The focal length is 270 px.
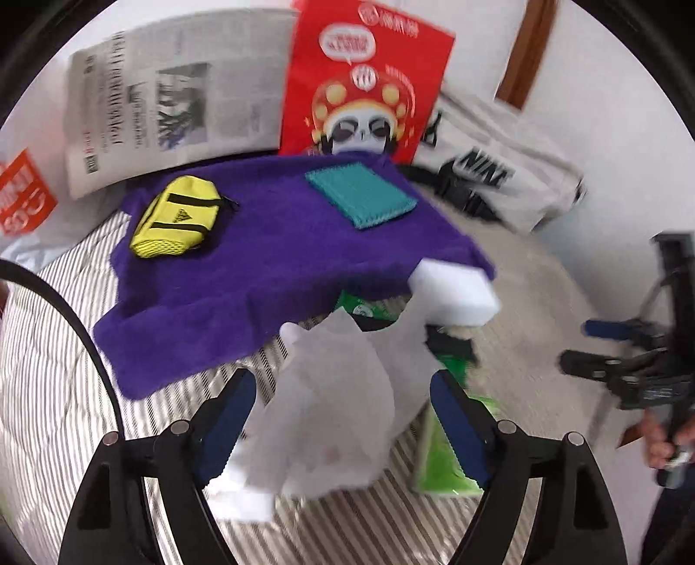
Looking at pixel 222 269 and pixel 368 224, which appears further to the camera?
pixel 368 224

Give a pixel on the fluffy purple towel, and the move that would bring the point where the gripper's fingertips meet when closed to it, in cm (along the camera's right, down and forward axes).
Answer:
[261, 252], offset (-7.7, -8.1, 11.0)

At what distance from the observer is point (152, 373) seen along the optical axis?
0.486 feet

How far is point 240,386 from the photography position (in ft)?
0.306

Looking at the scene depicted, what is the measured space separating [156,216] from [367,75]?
0.308 meters

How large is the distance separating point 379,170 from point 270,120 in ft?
0.548

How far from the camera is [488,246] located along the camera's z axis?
13.67 inches

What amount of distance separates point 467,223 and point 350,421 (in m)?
0.358

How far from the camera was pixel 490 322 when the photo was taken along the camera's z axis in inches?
10.02

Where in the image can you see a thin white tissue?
(330, 404)

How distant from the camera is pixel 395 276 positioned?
0.751 ft

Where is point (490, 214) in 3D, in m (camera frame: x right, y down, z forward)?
(0.249, -0.149, 0.387)

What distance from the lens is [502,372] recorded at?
0.219 meters

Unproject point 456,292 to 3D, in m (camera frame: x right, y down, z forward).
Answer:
(0.096, -0.007, 0.213)

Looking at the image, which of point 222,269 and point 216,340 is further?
point 222,269

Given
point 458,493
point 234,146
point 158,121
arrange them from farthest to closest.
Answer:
point 234,146 > point 158,121 > point 458,493

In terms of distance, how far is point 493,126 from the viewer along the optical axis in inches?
12.74

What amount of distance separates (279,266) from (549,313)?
0.353 meters

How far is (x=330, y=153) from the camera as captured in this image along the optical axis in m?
0.334
